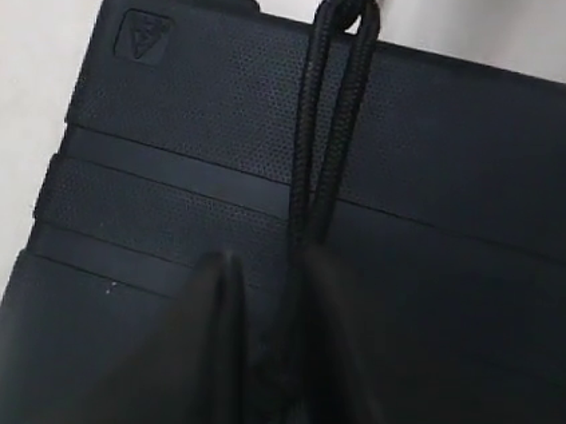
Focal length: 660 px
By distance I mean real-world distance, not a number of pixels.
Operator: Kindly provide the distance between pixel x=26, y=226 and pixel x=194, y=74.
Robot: about 134 mm
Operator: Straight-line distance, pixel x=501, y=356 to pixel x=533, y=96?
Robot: about 85 mm
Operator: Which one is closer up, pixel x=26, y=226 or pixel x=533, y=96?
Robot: pixel x=533, y=96
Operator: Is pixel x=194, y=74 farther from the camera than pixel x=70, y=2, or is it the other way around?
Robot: pixel x=70, y=2
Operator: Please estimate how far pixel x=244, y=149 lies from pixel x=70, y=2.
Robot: about 154 mm
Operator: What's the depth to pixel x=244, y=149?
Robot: about 228 mm
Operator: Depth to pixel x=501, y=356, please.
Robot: about 214 mm
